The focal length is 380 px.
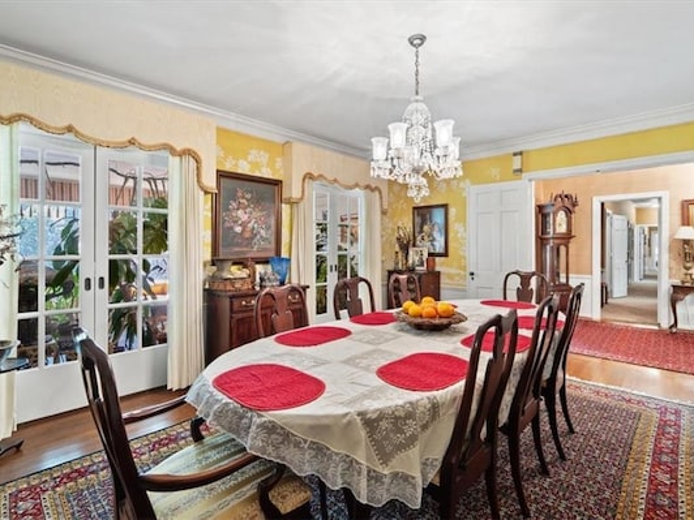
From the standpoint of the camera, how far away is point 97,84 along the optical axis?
2.96m

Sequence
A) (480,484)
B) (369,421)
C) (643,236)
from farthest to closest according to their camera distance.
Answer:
(643,236), (480,484), (369,421)

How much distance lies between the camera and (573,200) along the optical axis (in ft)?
20.3

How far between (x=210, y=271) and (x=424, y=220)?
3.18 meters

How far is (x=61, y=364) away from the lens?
2.93 meters

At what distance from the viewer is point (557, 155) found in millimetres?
4311

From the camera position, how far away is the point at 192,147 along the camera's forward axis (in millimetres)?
3408

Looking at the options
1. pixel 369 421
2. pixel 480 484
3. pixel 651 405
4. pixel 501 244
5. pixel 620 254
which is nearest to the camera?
pixel 369 421

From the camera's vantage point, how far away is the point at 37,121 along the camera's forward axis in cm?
258

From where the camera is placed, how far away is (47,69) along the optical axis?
2.73 meters

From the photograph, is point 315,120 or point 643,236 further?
point 643,236

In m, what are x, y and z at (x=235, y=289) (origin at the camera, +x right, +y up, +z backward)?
(-1.03, -0.28, -3.54)

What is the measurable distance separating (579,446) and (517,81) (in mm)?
2680

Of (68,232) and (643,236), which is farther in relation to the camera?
(643,236)

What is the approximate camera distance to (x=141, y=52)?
8.61ft

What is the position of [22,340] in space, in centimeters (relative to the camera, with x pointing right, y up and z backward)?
(-234, -59, -278)

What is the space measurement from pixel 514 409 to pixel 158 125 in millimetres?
3307

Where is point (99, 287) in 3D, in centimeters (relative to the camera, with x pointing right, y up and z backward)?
(-200, -22, -311)

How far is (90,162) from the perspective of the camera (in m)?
3.05

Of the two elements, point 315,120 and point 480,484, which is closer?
point 480,484

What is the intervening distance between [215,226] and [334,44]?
6.69ft

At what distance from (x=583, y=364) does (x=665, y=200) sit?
3.56 meters

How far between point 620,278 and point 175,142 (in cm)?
885
